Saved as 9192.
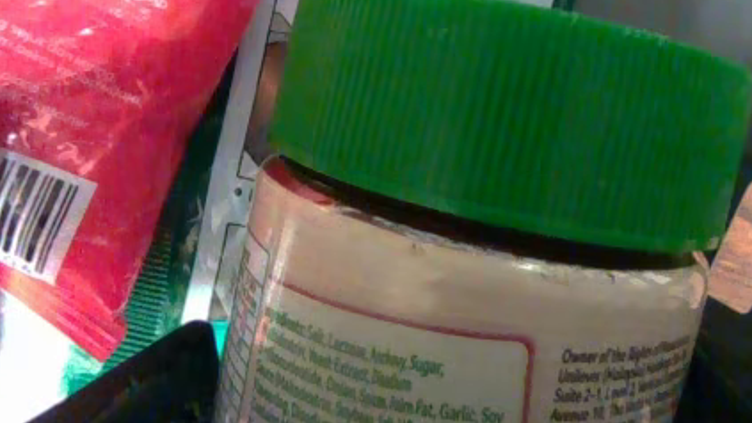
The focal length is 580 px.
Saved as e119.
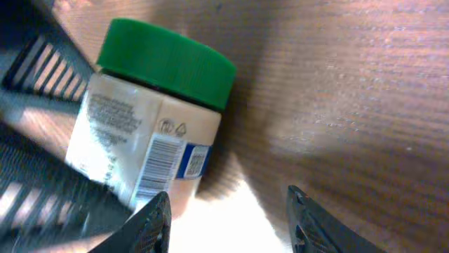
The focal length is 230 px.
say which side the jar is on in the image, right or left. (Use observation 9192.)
right
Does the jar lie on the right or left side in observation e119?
left
